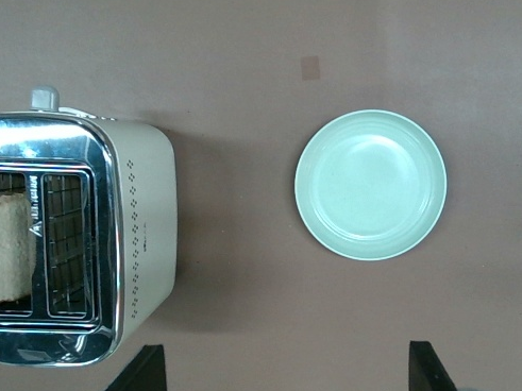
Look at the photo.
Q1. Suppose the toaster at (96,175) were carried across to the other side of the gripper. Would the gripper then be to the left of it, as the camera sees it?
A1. yes

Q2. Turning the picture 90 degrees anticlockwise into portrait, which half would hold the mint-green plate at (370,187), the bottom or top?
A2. top

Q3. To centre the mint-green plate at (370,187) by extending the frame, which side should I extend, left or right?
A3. right

